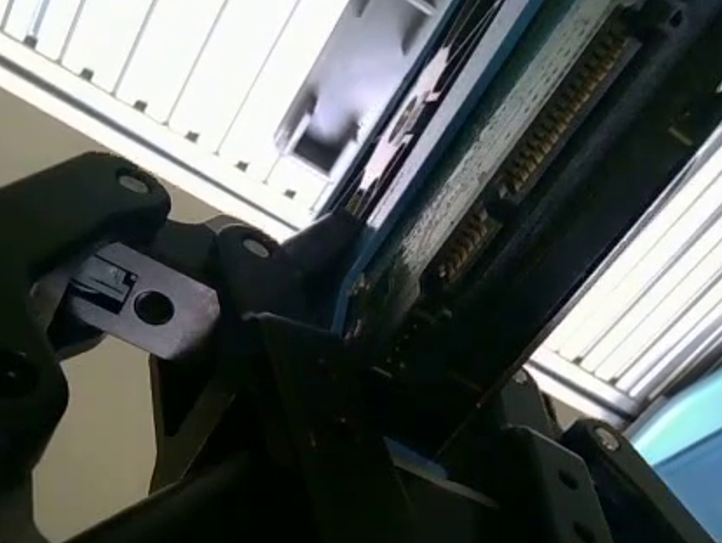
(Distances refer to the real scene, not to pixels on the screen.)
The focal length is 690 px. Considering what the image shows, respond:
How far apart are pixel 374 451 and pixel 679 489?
59.8cm

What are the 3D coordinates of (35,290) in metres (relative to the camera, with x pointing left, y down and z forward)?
(0.040, 0.002, 0.085)

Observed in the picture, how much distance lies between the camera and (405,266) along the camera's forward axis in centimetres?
12.1

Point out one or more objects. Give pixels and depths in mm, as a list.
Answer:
- disk (536, 112): 104 mm

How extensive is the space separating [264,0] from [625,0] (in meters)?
0.388

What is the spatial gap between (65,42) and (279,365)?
452 mm

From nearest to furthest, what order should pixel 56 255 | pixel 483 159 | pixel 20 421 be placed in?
pixel 20 421 < pixel 56 255 < pixel 483 159

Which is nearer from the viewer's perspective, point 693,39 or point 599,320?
point 693,39

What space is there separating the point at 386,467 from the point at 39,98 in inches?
18.81

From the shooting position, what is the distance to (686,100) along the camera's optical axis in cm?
10.0

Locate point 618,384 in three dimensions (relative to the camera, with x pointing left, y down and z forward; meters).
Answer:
(-0.219, 0.096, 0.584)

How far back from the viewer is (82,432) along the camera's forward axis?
1.806m

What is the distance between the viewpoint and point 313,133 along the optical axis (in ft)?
1.551

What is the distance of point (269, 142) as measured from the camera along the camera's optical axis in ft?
1.614

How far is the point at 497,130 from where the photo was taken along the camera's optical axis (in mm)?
112

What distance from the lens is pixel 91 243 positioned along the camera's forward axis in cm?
9.6

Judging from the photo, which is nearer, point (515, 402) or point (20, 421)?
point (20, 421)

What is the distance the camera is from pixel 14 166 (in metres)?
1.345
